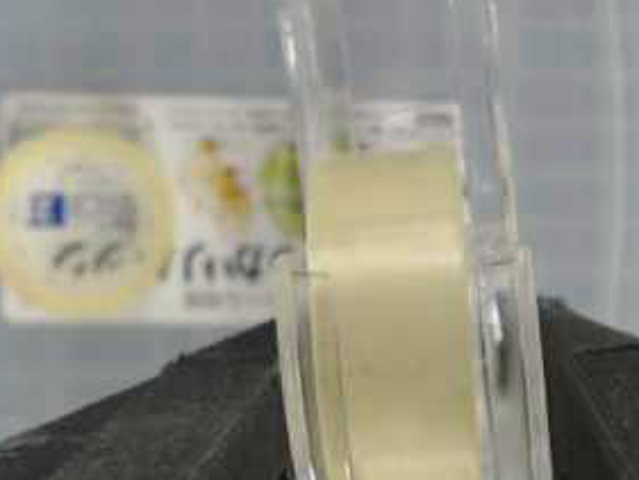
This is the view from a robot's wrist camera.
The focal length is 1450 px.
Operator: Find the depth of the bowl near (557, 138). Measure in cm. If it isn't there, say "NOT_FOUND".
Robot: NOT_FOUND
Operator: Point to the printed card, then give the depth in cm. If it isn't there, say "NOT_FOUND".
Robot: (133, 210), 34.4 cm
